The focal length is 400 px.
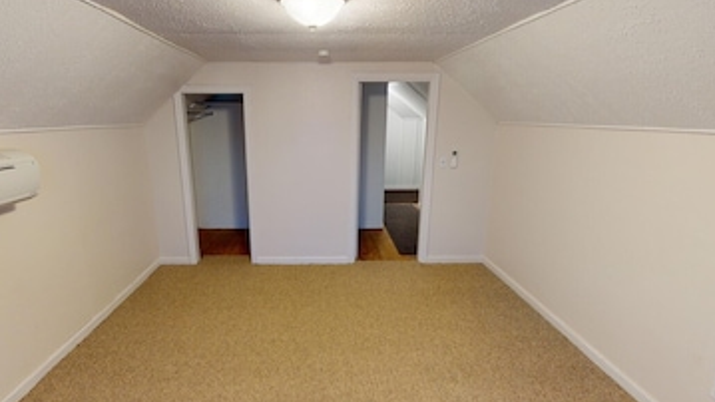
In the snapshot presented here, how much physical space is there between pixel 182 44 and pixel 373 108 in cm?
247

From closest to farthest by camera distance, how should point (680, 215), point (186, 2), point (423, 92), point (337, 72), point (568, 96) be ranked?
point (186, 2) < point (680, 215) < point (568, 96) < point (337, 72) < point (423, 92)

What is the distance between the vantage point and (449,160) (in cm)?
375

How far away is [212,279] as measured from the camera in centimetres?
345

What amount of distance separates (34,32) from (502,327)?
10.2 ft

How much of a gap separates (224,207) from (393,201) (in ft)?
9.14

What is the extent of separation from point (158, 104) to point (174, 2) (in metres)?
1.85

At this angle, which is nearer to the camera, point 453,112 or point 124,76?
point 124,76

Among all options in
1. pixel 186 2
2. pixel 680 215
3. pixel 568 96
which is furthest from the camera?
pixel 568 96

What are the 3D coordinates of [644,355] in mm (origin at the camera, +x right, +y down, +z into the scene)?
(1436, 785, 2218)

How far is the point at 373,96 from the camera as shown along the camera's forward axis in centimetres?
456

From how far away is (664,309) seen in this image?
2.11 meters

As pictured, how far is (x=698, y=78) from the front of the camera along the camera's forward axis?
1680 millimetres

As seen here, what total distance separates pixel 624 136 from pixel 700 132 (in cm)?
43

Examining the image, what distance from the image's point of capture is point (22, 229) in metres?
1.94

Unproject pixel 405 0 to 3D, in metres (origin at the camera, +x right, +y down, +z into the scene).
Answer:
(0.19, -0.90, 1.77)

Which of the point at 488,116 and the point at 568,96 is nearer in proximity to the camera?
the point at 568,96

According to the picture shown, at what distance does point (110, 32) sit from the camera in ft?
6.06

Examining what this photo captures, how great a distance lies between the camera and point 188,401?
2.00 meters

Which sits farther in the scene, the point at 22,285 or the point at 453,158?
the point at 453,158

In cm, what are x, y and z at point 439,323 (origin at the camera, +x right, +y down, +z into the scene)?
(54, 86, 288)

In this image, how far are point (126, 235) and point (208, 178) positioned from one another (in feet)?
5.86

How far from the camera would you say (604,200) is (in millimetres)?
2498
